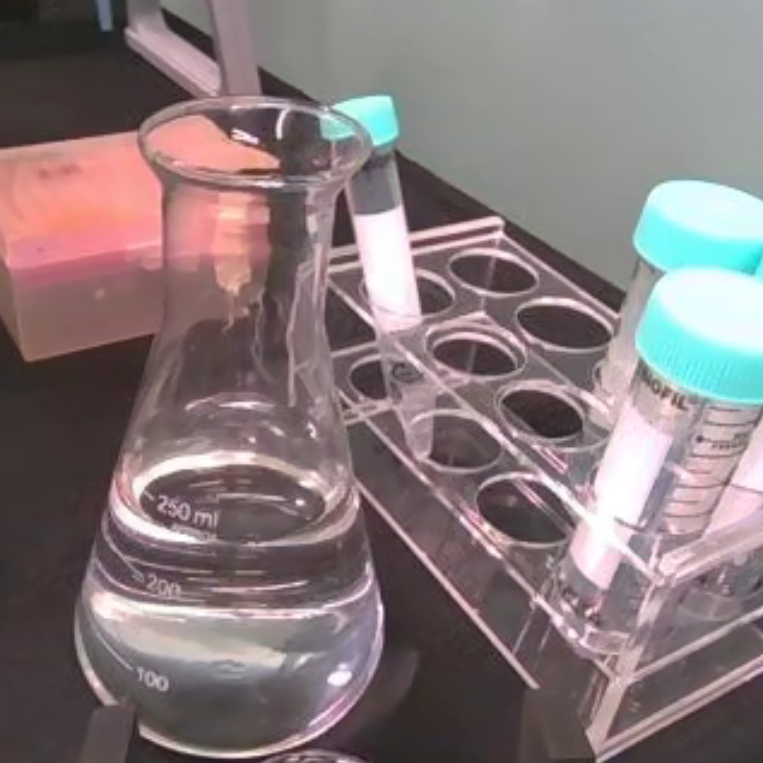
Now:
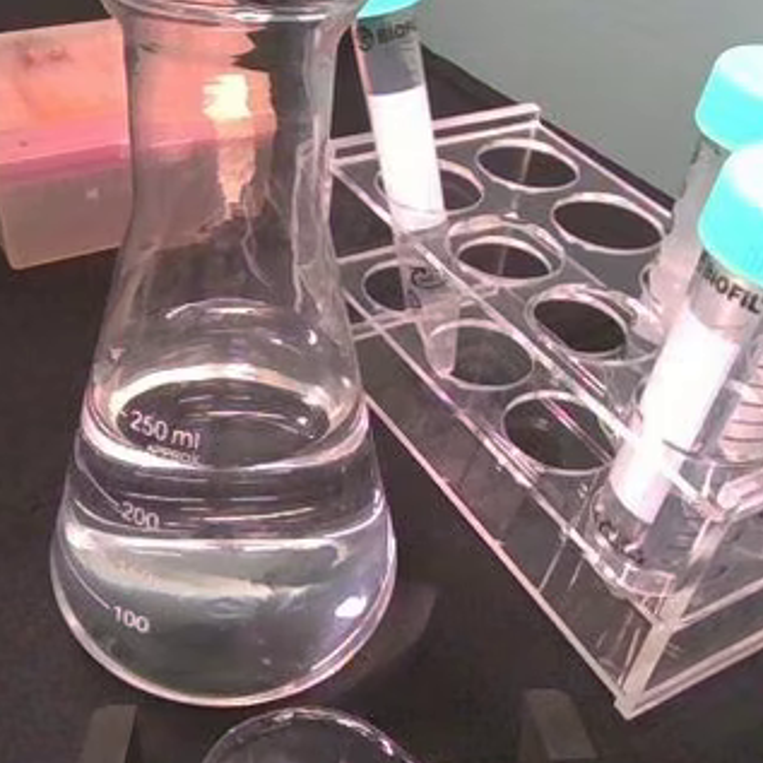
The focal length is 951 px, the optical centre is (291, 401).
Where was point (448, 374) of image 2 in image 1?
[426, 457]
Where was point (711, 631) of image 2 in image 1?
[663, 685]
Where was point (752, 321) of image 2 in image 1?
[680, 415]
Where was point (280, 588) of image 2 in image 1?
[282, 652]
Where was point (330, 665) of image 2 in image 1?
[326, 721]
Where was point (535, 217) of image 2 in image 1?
[500, 319]
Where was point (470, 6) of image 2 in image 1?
[439, 106]
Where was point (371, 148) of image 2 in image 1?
[356, 258]
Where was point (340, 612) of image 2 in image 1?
[334, 674]
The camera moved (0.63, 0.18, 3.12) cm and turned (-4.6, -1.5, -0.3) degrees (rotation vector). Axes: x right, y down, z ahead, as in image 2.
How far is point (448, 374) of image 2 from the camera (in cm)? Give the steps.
Match in image 1: (426, 457)
Lens distortion: small
Without the rotation = (426, 457) rotated by (4.6, 1.5, 0.3) degrees = (451, 381)
Disparity in y = 381 − 374 = 7 px, too small to triangulate
Estimated depth ≈ 26.1 cm
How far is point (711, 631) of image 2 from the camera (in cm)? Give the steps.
Match in image 1: (663, 685)
Lens distortion: small
Without the rotation = (663, 685) rotated by (4.6, 1.5, 0.3) degrees = (683, 608)
Disparity in x = 683 − 711 = -28 px
Pixels from centre = 683 − 291 = 392 px
Depth = (focal length × move right − pixels from centre × move ahead) / disparity = (951 × 0.63 − 392 × 3.12) / (-28) = (599.13 − 1223.04) / (-28) = -623.91 / (-28) = 22.3 cm
